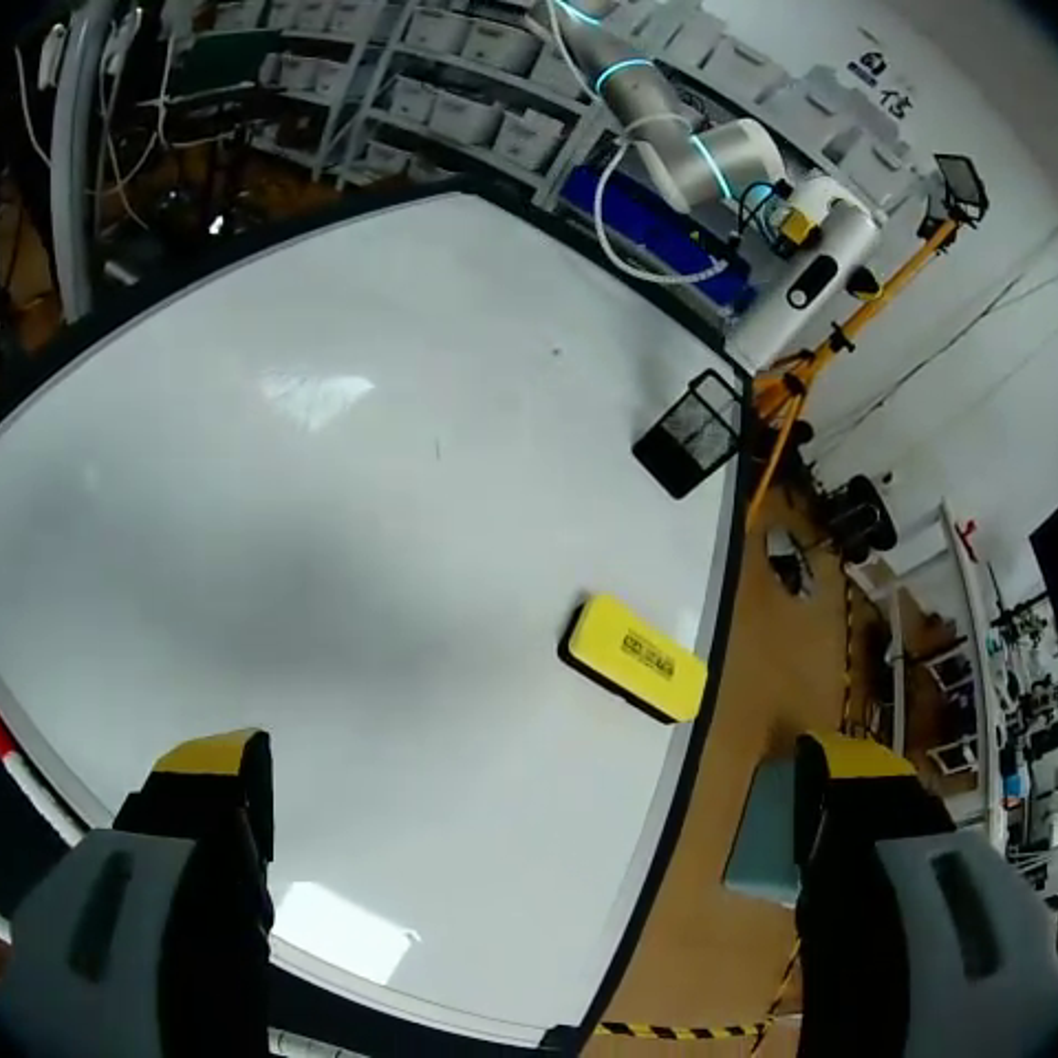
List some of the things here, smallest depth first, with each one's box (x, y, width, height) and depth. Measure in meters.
- yellow whiteboard eraser: [560, 595, 148, 128]; 0.294 m
- black mesh pen holder: [633, 370, 110, 128]; 0.399 m
- blue storage bin: [560, 165, 196, 146]; 1.514 m
- white storage bin: [406, 154, 50, 29]; 1.708 m
- white storage bin: [364, 141, 48, 35]; 1.716 m

